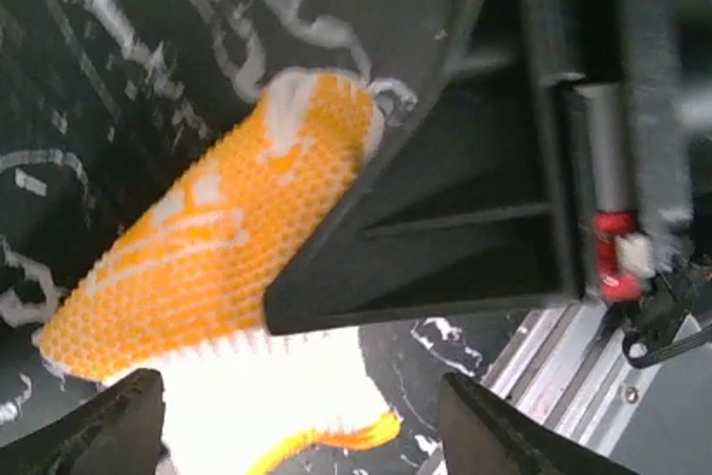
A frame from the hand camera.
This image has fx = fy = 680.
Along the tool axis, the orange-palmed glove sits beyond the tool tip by 2 in.
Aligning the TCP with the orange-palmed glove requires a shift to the left.
